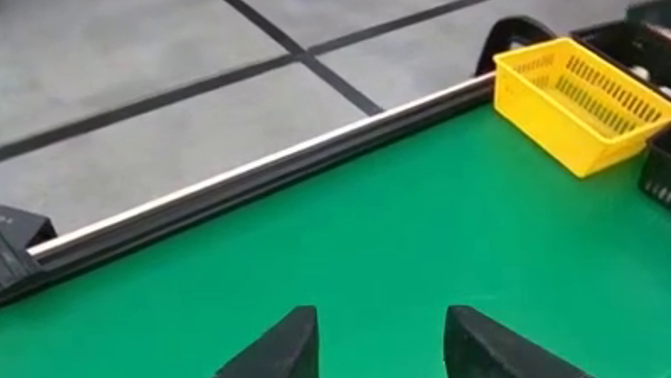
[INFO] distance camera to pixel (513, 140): 572 millimetres
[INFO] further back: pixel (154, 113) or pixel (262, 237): pixel (154, 113)
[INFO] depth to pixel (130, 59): 2438 millimetres
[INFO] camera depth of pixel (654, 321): 420 millimetres
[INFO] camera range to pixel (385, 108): 2321 millimetres
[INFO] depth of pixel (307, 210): 470 millimetres
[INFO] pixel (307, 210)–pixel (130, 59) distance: 2228 millimetres
